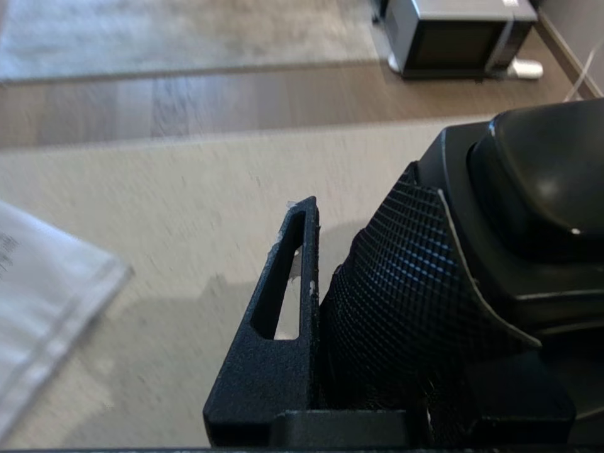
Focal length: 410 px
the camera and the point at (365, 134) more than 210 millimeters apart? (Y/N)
Y
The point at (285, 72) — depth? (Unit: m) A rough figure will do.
1.71 meters
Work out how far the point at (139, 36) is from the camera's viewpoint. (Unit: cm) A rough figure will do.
181 centimeters
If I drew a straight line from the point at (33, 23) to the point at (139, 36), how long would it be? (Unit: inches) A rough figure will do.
18 inches
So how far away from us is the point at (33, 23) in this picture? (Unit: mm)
1813 millimeters
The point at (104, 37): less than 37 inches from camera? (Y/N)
N
